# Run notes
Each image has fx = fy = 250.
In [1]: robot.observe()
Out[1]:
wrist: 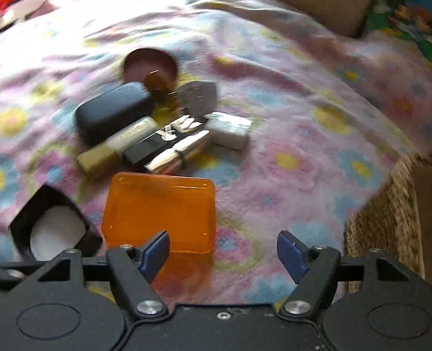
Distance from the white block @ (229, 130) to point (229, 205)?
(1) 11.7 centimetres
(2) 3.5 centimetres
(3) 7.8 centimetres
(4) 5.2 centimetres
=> (3)
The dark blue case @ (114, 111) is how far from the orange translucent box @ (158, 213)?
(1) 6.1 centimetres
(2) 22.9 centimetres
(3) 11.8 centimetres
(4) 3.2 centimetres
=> (3)
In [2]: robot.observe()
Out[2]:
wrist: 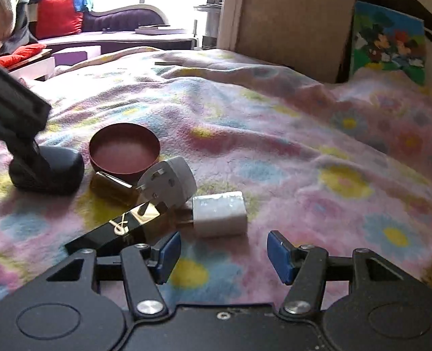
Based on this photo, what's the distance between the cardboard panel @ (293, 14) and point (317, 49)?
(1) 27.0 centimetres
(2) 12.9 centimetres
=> (2)
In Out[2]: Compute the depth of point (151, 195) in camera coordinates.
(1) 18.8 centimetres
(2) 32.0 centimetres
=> (1)
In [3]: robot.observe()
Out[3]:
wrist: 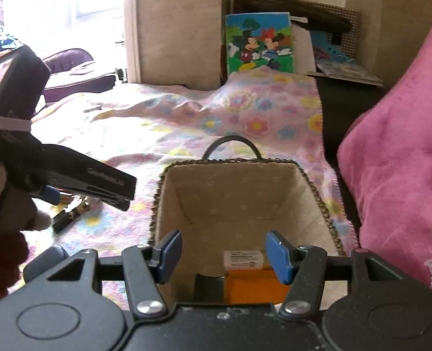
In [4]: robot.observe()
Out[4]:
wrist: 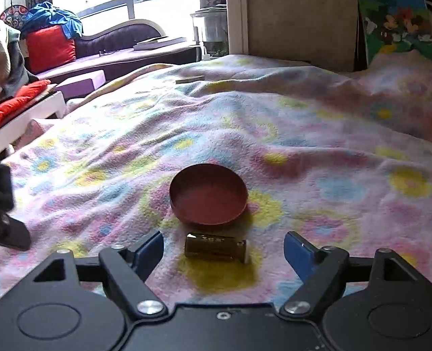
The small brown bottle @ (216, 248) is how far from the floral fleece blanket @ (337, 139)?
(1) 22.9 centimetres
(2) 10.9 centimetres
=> (1)
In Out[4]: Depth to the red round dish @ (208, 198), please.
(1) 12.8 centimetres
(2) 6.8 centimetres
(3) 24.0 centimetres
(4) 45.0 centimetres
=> (3)
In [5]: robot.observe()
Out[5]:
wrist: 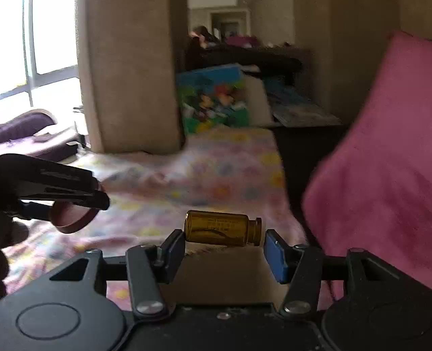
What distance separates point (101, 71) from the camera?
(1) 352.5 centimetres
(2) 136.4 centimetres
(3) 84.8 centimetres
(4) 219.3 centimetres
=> (3)
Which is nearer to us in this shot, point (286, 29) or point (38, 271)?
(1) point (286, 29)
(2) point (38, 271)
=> (2)
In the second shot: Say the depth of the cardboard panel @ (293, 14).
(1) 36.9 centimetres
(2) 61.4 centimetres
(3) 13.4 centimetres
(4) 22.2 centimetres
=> (2)
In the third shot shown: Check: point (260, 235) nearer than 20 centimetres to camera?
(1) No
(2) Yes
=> (1)
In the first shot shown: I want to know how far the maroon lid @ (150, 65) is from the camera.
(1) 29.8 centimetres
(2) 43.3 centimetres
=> (1)
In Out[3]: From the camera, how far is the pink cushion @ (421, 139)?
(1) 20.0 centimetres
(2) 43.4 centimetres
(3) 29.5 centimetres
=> (3)
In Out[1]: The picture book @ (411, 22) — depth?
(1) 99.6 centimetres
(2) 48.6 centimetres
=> (2)
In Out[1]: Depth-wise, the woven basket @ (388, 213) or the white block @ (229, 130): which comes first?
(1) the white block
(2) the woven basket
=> (2)
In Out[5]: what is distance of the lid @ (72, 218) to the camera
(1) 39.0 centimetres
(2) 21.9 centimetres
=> (2)
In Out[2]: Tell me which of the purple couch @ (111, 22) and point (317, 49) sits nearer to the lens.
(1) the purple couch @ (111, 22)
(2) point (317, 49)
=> (2)
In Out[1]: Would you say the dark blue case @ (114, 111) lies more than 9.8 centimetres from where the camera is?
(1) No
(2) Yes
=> (2)
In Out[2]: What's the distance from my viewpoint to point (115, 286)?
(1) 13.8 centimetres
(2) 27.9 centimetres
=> (1)
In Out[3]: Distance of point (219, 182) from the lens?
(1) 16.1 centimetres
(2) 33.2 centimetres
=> (2)
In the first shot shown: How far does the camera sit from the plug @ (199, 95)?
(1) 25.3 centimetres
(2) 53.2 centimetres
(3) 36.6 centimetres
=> (1)
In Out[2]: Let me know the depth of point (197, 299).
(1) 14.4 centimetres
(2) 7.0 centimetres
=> (1)
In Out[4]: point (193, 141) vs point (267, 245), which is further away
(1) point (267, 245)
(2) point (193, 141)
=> (2)
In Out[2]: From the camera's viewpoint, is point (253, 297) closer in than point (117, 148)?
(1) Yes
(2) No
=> (1)
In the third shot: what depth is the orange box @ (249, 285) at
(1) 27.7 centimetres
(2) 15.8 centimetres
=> (1)
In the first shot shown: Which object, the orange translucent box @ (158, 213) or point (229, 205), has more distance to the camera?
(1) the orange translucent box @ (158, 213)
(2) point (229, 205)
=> (2)
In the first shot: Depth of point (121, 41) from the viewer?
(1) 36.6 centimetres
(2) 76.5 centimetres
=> (1)
